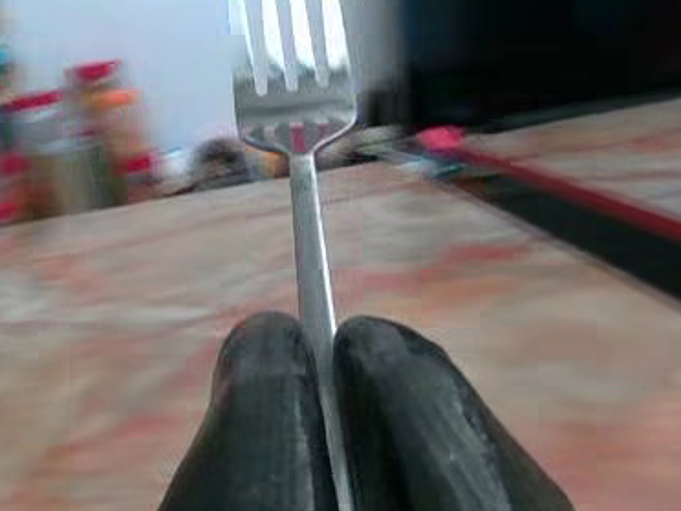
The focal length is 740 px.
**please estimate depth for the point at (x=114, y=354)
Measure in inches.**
18.2 inches

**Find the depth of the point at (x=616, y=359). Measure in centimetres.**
40.4 centimetres

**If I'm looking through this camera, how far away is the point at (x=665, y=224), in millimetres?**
617 millimetres

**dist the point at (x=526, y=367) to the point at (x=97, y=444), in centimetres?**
22.9 centimetres

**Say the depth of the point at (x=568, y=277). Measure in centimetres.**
51.4 centimetres

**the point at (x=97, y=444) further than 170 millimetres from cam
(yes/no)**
yes

